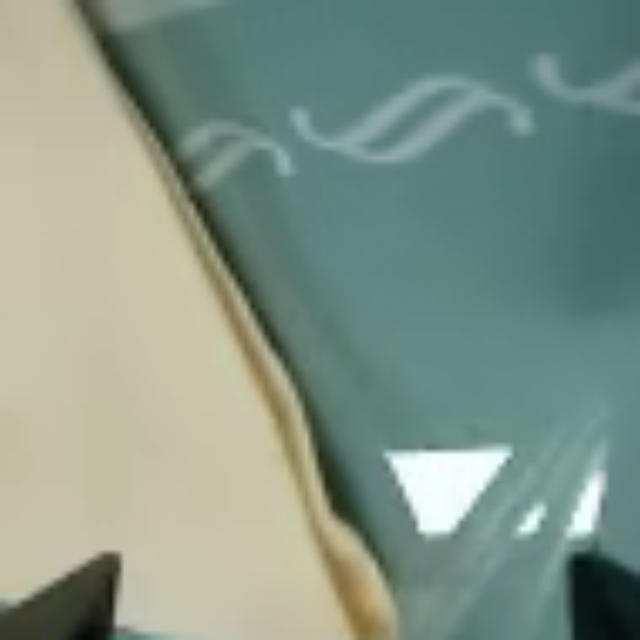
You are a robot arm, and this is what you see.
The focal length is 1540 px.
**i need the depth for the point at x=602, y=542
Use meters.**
0.223 m

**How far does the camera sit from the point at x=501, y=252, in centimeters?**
20.2 cm

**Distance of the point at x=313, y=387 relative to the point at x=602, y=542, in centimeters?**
5.0 cm

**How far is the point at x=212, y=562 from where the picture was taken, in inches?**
10.8 in

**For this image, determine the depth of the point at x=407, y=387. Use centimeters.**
22.7 cm

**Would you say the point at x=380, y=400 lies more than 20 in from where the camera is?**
no

